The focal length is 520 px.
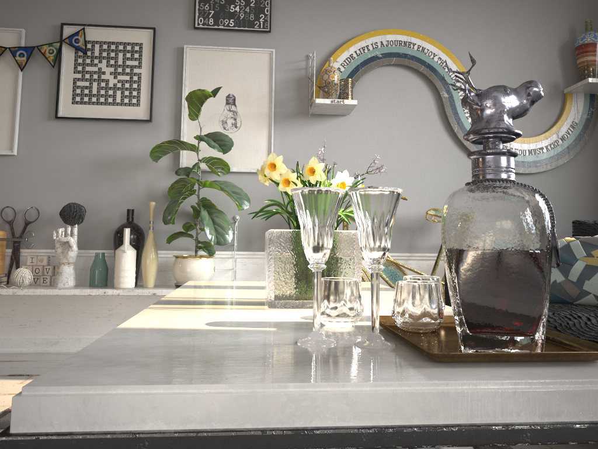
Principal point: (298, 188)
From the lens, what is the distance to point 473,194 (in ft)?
2.28

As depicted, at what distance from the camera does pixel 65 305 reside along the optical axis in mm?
3082

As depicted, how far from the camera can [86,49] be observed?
10.6ft

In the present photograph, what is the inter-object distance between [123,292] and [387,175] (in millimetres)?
1746

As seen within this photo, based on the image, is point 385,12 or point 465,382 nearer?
point 465,382

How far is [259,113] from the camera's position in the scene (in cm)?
329

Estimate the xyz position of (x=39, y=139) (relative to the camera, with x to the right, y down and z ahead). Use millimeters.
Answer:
(-1592, -305, 3169)

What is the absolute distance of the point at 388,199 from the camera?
0.74 meters

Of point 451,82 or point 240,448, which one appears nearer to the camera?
point 240,448

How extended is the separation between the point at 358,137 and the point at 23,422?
2980 millimetres

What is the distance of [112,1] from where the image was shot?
330cm

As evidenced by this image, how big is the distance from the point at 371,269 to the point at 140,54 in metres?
2.90

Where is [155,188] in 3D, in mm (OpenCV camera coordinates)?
(-892, -4, 3202)

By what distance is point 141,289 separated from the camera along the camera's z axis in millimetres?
2841

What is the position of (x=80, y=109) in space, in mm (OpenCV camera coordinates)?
(-1349, -490, 3188)

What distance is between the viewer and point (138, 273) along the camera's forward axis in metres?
3.03

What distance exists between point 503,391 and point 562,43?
362 cm

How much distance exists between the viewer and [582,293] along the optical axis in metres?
2.10

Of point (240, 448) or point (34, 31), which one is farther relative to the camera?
point (34, 31)

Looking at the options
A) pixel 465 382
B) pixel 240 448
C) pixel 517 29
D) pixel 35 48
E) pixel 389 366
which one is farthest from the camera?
pixel 517 29

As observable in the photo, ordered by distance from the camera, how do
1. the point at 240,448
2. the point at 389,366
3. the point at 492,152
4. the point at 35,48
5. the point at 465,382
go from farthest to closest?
the point at 35,48 → the point at 492,152 → the point at 389,366 → the point at 465,382 → the point at 240,448

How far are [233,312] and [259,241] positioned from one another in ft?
7.08

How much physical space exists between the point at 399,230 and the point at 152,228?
1.53m
